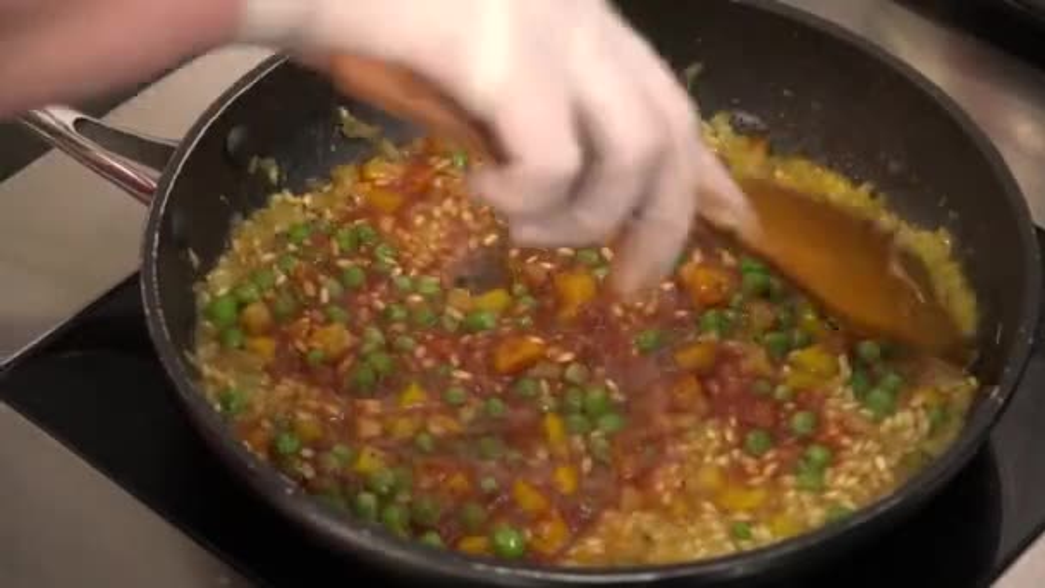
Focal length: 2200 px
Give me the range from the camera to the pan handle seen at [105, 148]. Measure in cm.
69.0
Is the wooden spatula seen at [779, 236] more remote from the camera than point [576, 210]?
Yes.
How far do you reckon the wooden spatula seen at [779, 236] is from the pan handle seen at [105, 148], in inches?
8.4
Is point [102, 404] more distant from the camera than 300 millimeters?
Yes.
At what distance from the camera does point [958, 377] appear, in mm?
681
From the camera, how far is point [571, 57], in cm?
55.0
